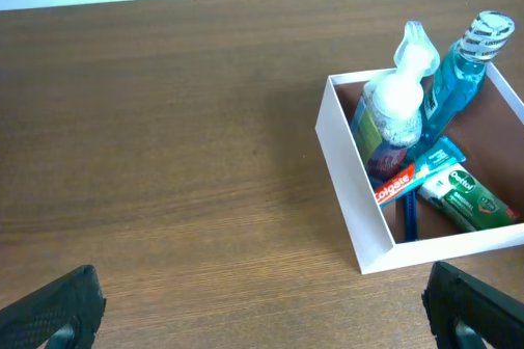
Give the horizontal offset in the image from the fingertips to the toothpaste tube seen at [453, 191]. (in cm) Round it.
Right: 20 cm
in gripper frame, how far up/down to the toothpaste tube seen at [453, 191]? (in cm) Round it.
Down: 11 cm
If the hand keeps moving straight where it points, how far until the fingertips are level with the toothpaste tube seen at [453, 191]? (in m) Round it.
Approximately 0.24 m
